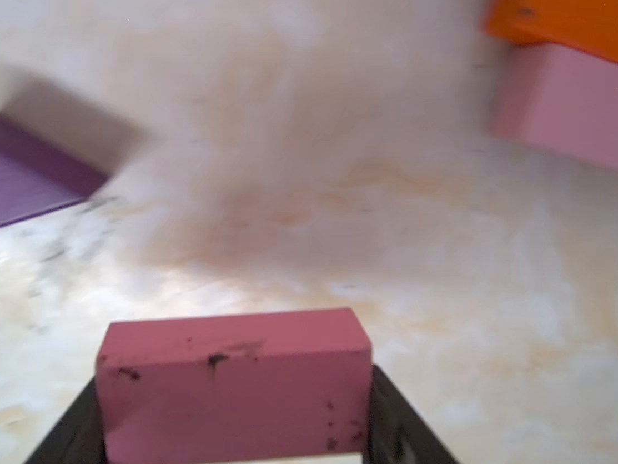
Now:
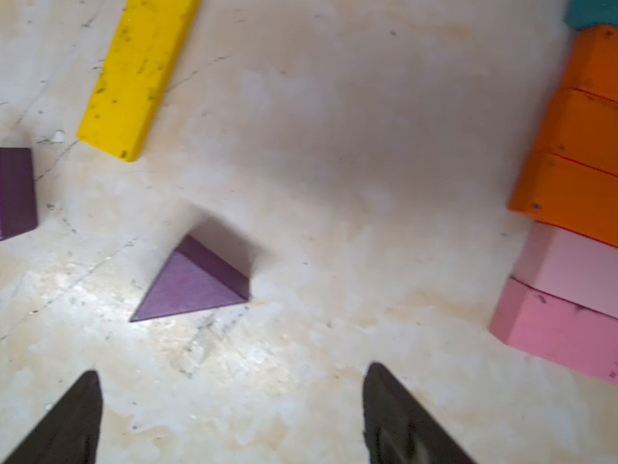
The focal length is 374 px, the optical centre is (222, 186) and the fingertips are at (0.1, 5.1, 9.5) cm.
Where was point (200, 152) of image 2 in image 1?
out of view
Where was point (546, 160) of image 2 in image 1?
out of view
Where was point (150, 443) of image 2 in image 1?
[2, 431]
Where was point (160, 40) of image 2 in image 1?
out of view
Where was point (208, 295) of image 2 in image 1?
[15, 196]
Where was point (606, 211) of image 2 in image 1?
out of view
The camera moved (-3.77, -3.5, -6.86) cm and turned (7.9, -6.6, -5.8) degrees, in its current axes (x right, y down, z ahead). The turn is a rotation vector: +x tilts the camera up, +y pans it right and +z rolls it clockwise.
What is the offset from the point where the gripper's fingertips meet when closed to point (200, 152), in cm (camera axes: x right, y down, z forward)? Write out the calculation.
Same point in image 1: out of view, so can't triangulate
Depth ≈ 19.8 cm
Right of the camera = (x - centre x) · depth / focal length = (200 - 222) · 19.8 / 374 = -1.2 cm
Down from the camera = (y - centre y) · depth / focal length = (152 - 186) · 19.8 / 374 = -1.8 cm
From the fingertips = (right, down, depth) - fingertips = (-1.2, -1.8, 19.8) - (0.1, 5.1, 9.5) = (-1.3, -6.9, 10.3) cm
Would the fingertips close on that exact spot? no
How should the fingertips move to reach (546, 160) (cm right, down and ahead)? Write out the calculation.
Same point in image 1: out of view, so can't triangulate
Depth ≈ 17.9 cm
Right of the camera = (x - centre x) · depth / focal length = (546 - 222) · 17.9 / 374 = 15.5 cm
Down from the camera = (y - centre y) · depth / focal length = (160 - 186) · 17.9 / 374 = -1.2 cm
From the fingertips = (right, down, depth) - fingertips = (15.5, -1.2, 17.9) - (0.1, 5.1, 9.5) = (15.4, -6.3, 8.4) cm
Would the fingertips close on that exact spot? no
